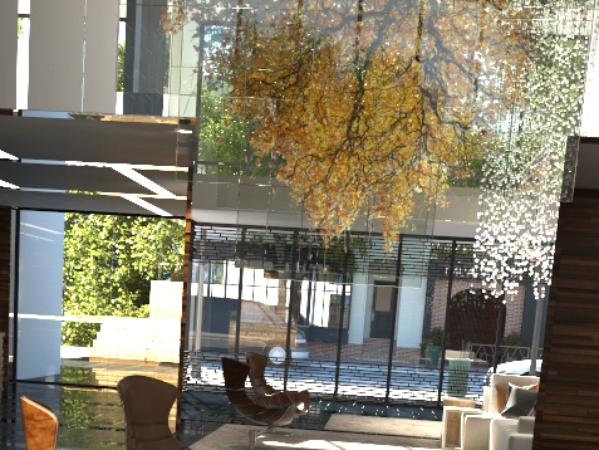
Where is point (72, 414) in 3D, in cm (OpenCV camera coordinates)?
(-280, 225, 1317)

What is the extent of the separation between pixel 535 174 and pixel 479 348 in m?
1.52

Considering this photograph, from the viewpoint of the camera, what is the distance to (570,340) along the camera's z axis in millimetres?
11338

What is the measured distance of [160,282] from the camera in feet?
59.1

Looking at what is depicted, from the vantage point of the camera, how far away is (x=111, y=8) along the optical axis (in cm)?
899

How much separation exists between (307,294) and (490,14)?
236cm

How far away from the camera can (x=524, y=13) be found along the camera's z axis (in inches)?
307

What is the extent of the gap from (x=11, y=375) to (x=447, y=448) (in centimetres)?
1121

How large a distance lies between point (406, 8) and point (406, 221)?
1.37m

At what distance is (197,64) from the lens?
26.1ft

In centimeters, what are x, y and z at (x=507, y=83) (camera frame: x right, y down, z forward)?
(138, -89, 777)

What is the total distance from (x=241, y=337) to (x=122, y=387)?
2215mm

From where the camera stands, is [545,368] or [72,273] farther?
[72,273]

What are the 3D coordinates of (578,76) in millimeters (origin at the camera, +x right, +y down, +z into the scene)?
(1828, -924, 7742)

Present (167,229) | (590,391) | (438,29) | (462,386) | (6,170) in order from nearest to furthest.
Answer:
(438,29) < (462,386) < (590,391) < (6,170) < (167,229)

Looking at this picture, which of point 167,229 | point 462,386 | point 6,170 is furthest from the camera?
point 167,229

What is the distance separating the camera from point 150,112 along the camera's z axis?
8.90 meters

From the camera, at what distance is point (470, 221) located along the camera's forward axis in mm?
8630

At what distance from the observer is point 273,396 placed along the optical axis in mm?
8637

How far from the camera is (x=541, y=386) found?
11334 mm

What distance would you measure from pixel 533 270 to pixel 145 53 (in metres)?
3.26

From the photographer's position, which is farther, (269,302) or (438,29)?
(269,302)

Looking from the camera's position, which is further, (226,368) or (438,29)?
(226,368)
